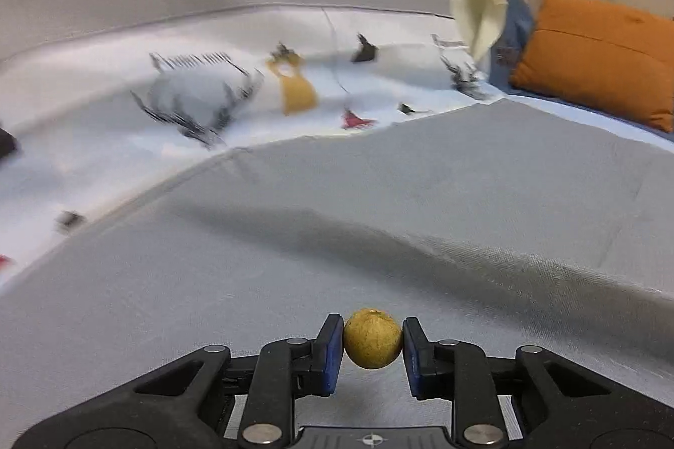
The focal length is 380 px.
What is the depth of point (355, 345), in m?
0.121
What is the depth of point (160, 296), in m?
0.236
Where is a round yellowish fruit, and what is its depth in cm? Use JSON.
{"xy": [373, 336], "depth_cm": 12.0}
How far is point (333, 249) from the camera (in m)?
0.267
